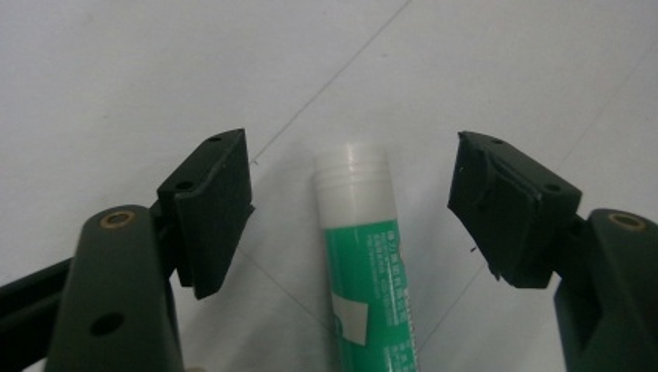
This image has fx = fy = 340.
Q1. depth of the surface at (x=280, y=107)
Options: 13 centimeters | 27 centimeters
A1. 13 centimeters

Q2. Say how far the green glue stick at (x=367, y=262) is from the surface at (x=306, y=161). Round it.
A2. 5 centimeters

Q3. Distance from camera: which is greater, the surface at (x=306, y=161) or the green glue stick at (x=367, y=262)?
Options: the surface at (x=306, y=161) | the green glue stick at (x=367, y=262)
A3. the surface at (x=306, y=161)

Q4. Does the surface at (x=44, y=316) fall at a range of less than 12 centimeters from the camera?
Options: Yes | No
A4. Yes

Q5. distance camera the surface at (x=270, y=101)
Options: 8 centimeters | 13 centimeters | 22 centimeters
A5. 13 centimeters

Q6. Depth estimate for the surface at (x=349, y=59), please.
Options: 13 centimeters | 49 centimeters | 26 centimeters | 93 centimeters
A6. 13 centimeters

